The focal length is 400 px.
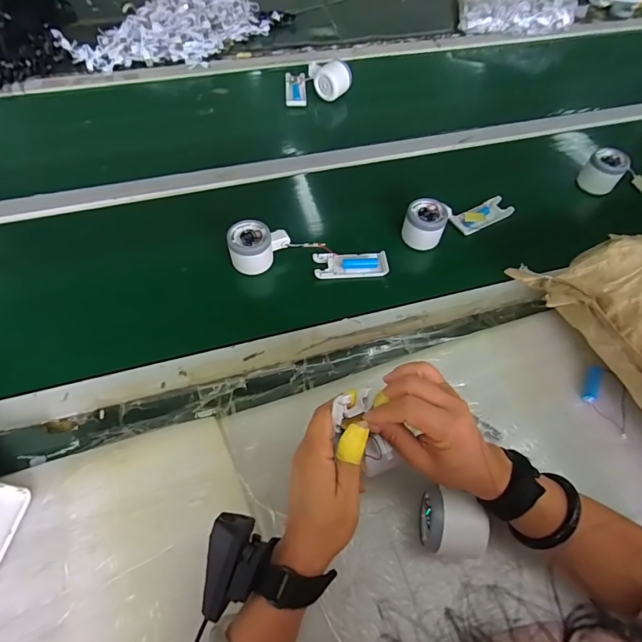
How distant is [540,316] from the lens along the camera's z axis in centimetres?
54.2

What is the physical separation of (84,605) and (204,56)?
0.957 metres

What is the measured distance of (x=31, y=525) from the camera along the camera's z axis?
0.384 meters

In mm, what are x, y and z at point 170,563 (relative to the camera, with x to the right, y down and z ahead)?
(-141, 228, 370)

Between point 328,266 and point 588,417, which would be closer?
point 588,417

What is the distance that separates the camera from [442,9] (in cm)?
108.1

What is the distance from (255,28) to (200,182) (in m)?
0.498

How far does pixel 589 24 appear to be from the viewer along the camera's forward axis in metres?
1.020

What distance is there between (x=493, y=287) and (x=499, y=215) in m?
0.153

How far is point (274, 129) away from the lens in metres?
0.811

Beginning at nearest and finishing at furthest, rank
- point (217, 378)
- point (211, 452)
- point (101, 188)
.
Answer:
point (211, 452) → point (217, 378) → point (101, 188)

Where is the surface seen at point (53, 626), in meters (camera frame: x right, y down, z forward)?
(-0.231, 0.265, 0.341)

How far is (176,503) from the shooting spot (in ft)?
1.296

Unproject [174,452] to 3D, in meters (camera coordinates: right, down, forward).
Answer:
(-0.155, 0.139, 0.422)

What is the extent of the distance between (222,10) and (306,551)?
1077 mm

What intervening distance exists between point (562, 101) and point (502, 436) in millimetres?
1218

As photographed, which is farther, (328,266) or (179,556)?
(328,266)

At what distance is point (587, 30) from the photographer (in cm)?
103.5

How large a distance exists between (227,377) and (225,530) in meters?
0.211

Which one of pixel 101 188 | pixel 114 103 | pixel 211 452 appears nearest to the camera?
pixel 211 452

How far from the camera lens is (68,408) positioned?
0.458 meters

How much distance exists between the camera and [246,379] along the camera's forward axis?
48.5 centimetres
